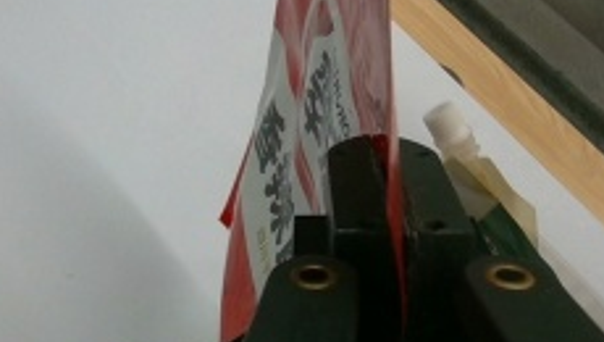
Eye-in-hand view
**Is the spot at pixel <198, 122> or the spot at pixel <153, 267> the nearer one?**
the spot at pixel <153, 267>

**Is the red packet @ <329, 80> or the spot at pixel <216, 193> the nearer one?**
the red packet @ <329, 80>

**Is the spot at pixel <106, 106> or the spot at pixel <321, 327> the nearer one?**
the spot at pixel <321, 327>

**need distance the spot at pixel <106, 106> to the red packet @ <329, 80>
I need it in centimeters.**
32.2 cm

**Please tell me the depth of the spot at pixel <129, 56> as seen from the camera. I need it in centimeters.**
43.6 cm

